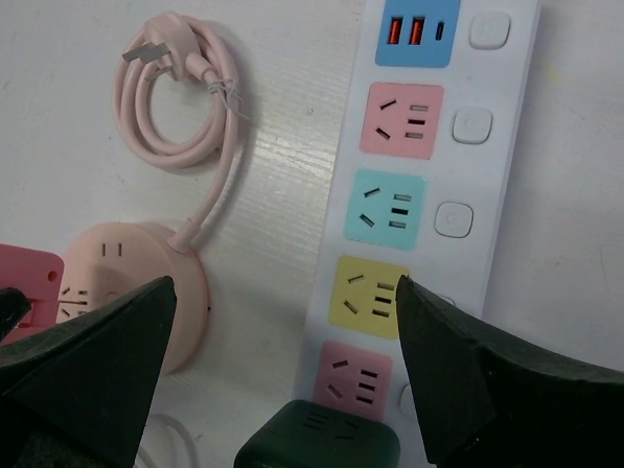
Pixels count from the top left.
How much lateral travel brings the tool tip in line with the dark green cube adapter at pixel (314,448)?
Right by 1.2 cm.
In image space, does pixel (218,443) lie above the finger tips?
No.
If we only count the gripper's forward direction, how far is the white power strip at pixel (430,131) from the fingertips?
7.4 cm.
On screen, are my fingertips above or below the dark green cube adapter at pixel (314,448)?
Above.
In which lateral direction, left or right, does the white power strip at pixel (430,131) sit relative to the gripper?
Right.
